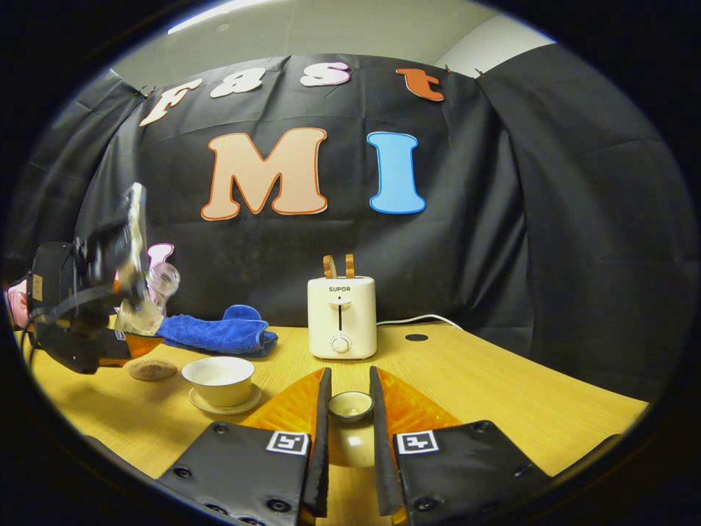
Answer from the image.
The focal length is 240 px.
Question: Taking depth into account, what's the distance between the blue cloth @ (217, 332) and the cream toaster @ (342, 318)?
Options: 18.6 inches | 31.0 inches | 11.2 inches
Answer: 11.2 inches

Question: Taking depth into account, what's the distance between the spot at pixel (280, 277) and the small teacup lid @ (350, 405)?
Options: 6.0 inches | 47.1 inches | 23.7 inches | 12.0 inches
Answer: 23.7 inches

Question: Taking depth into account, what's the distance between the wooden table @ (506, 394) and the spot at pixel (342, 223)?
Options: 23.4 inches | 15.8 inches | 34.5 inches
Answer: 23.4 inches

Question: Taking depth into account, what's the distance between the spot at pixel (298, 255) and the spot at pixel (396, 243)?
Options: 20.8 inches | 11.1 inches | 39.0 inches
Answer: 11.1 inches

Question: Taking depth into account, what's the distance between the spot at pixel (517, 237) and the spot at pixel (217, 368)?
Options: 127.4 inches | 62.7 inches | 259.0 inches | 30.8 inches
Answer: 30.8 inches

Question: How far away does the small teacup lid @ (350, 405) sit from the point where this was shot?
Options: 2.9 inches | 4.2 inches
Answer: 4.2 inches

